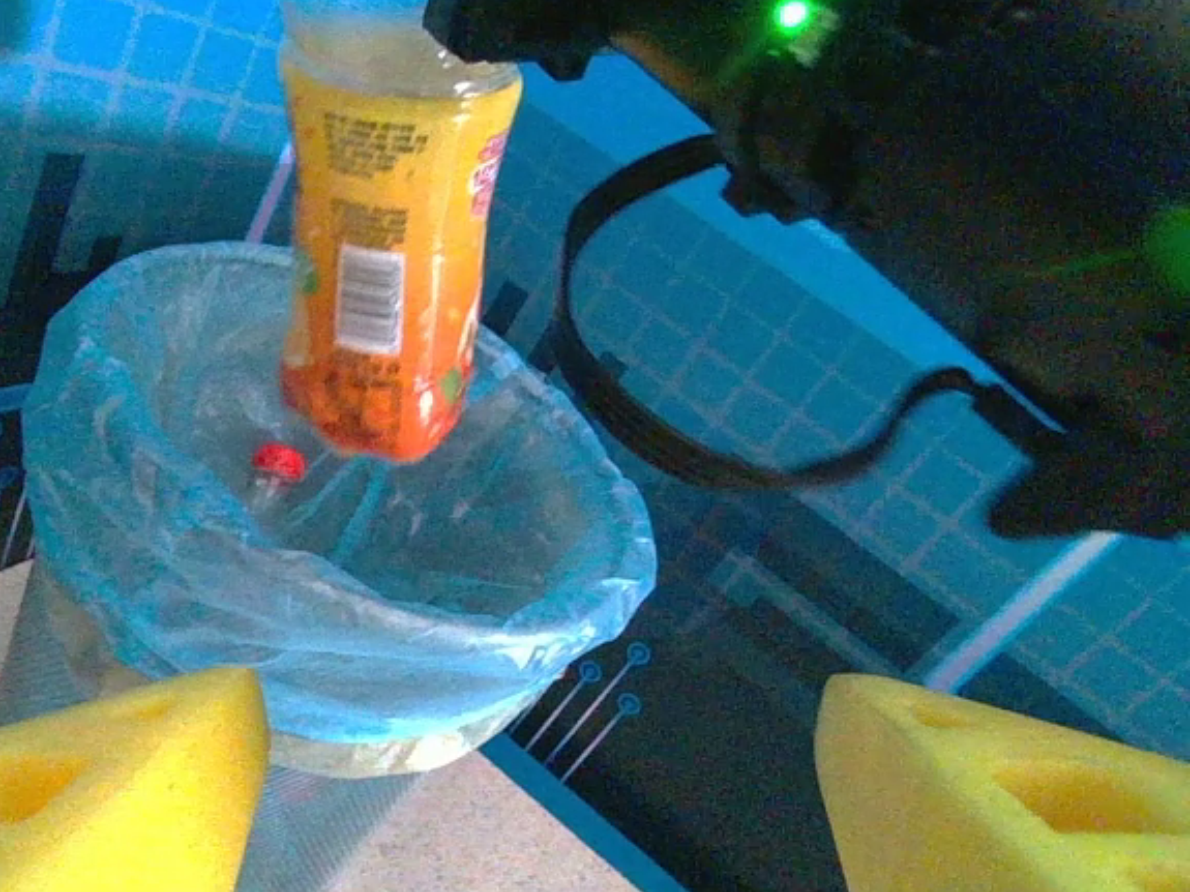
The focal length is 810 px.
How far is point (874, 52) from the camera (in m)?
0.097
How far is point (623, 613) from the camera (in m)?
0.331
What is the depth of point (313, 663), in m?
0.265
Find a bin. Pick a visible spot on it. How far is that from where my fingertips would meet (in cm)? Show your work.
Where the fingertips would meet: pixel (538, 714), depth: about 9.3 cm
Bin: pixel (549, 609), depth: about 30.7 cm
Ahead = object depth - fingertip depth = 30.7 - 9.3 = 21.4 cm
Right of the fingertips: about 0.7 cm
Down from the fingertips: about 3.8 cm
Total distance = sqrt(ahead^2 + right^2 + down^2) = sqrt(21.4^2 + 0.7^2 + 3.8^2) = 21.7 cm
